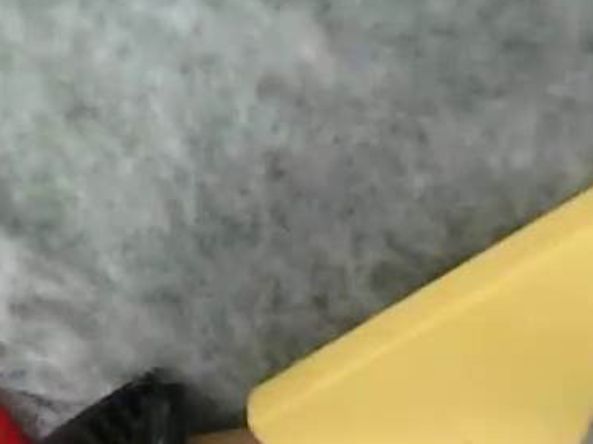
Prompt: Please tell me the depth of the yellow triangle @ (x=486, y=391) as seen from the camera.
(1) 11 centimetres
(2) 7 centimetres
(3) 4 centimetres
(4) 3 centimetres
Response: (1) 11 centimetres

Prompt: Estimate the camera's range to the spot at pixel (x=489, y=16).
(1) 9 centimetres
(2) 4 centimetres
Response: (1) 9 centimetres

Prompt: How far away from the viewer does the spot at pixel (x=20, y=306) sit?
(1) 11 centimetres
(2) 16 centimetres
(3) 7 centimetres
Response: (1) 11 centimetres

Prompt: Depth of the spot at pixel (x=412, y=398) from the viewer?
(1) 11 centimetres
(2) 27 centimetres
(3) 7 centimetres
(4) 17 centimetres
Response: (1) 11 centimetres

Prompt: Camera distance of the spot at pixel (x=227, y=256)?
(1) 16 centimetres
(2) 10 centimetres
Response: (2) 10 centimetres

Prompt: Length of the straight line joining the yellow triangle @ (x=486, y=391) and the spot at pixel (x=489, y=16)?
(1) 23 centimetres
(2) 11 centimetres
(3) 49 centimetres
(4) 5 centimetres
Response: (4) 5 centimetres

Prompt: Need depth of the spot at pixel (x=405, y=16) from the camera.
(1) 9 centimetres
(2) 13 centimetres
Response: (1) 9 centimetres

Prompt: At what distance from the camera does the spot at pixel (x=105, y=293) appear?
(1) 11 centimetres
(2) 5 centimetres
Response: (1) 11 centimetres

